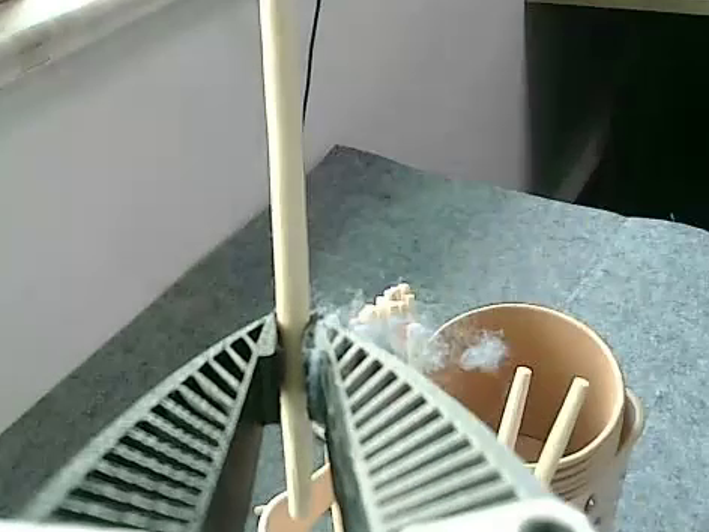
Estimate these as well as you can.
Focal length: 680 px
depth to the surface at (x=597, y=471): 9.7 inches
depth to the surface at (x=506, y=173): 47.2 inches
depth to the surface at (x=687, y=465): 16.6 inches
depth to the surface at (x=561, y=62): 50.4 inches
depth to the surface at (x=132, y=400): 20.1 inches
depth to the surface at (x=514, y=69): 43.7 inches
